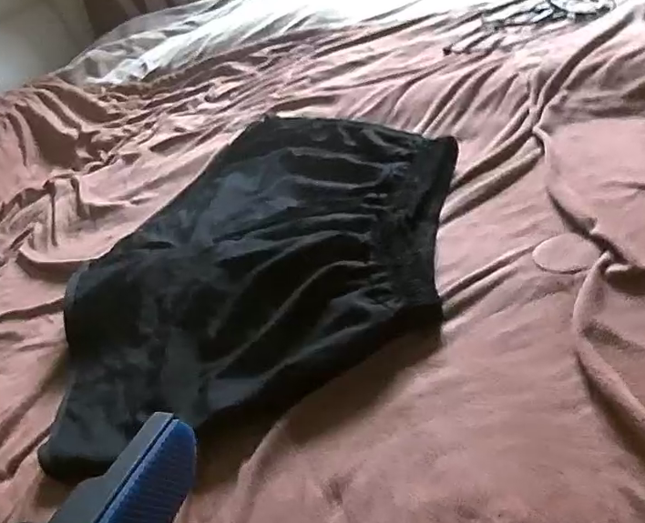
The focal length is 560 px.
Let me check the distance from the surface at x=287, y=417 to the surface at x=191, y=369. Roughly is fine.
0.10 m.
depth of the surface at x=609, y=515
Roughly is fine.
0.22 m.
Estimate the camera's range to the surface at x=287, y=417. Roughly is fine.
0.34 m.
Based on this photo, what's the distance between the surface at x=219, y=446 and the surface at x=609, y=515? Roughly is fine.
0.23 m.
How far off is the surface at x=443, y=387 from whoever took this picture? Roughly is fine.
0.32 m.
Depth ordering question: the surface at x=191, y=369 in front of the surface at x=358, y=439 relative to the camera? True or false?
False.
